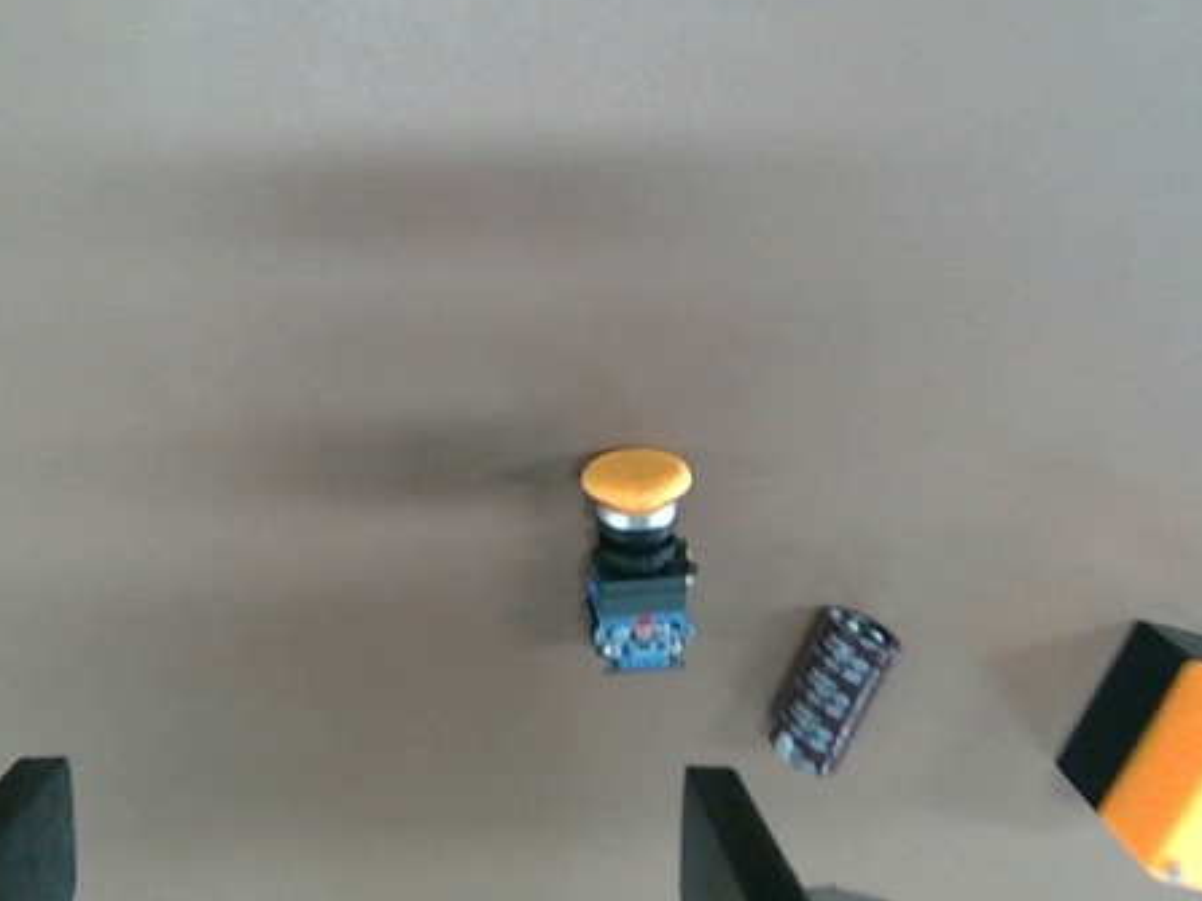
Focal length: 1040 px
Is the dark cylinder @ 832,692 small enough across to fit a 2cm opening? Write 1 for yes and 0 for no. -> 0
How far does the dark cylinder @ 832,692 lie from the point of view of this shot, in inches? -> 15.7in
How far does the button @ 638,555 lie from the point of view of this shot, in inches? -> 14.8in
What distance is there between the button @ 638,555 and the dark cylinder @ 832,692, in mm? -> 101mm
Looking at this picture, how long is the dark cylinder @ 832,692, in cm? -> 6.6cm
